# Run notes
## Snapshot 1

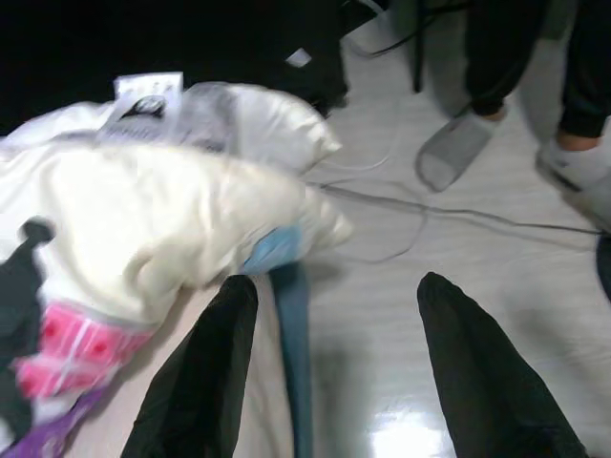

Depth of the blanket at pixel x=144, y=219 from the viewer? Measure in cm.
It's roughly 26.5cm from the lens.
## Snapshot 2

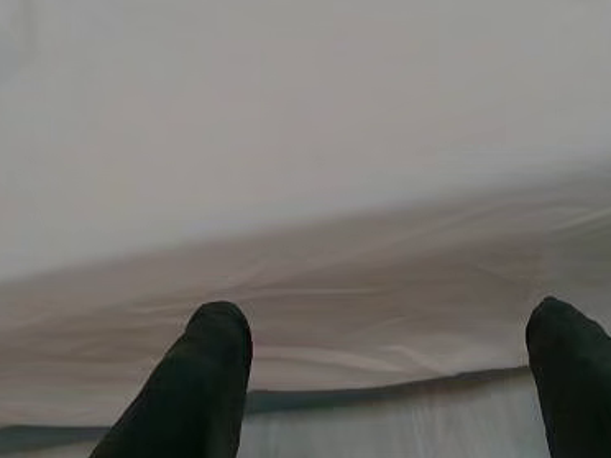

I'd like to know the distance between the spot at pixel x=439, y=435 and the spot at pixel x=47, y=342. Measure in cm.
Just about 42.7cm.
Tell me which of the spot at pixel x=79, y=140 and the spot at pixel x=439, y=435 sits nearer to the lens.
It looks like the spot at pixel x=79, y=140 is nearer.
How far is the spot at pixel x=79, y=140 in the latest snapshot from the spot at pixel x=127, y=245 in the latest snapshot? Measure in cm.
It's about 7.1cm.
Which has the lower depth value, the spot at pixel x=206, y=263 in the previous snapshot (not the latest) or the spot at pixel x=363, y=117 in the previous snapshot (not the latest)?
The spot at pixel x=206, y=263 in the previous snapshot (not the latest), I think.
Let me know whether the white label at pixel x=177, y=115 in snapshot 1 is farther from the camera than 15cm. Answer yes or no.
yes
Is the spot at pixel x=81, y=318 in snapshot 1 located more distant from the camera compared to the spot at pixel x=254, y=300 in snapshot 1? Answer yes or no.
yes
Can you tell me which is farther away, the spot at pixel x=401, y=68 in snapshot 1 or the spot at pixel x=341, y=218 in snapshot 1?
The spot at pixel x=401, y=68 in snapshot 1 is the more distant one.
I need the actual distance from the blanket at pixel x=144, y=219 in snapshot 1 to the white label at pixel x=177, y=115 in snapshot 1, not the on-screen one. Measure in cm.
About 11.3cm, straight-line.
